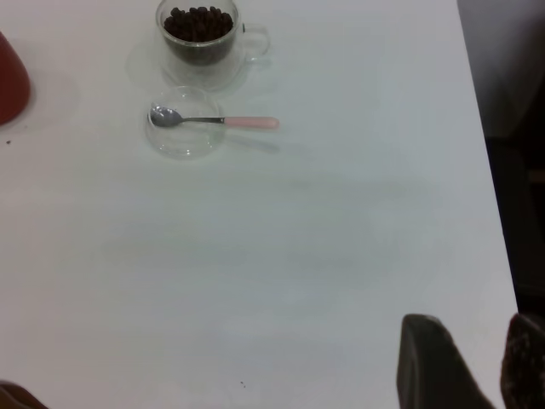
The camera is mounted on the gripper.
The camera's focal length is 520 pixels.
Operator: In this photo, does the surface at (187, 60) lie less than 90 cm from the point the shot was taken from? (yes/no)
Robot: Yes.
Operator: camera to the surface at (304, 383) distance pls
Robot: 44.0 cm.
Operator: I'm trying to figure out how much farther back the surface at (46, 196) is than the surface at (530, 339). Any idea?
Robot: 39.1 cm.
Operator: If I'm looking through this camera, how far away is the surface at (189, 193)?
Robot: 51.8 cm.
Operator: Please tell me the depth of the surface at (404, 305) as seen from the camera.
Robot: 47.6 cm.
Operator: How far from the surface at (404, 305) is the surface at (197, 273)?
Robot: 19.2 cm.
